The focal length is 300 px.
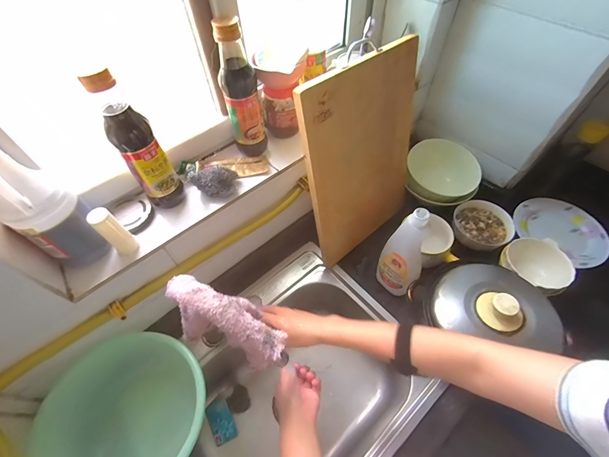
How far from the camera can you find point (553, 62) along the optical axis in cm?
61.0

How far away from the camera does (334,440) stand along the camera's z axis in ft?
2.270

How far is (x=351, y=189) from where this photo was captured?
2.163 feet

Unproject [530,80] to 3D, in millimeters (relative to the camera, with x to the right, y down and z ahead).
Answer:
(522, -341, 684)

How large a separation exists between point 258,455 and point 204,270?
434 mm

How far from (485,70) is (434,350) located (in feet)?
2.347

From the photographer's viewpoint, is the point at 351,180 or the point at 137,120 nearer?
the point at 137,120

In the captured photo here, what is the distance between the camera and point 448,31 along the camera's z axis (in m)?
0.702

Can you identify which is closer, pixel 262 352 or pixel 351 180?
pixel 262 352

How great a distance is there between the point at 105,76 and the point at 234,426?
74.3 centimetres

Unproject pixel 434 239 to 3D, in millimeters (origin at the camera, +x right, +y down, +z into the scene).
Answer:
(338, 29, 768)

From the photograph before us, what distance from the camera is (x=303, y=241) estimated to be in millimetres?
771

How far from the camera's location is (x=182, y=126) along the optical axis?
82.4 cm

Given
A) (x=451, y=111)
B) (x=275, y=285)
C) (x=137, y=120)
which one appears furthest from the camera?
(x=451, y=111)

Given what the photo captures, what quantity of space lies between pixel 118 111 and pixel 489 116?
0.892 meters

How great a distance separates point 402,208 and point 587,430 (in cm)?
61.2

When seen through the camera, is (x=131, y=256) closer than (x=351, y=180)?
Yes

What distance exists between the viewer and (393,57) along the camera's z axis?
20.61 inches

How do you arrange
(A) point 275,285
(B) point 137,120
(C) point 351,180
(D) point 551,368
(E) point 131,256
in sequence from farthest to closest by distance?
(A) point 275,285 > (C) point 351,180 > (E) point 131,256 > (B) point 137,120 > (D) point 551,368

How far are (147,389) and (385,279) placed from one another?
550 mm

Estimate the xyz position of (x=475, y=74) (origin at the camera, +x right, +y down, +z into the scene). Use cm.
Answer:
(43.6, -39.3, 75.5)

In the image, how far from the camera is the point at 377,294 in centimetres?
70.8

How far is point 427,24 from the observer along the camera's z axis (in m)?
0.708
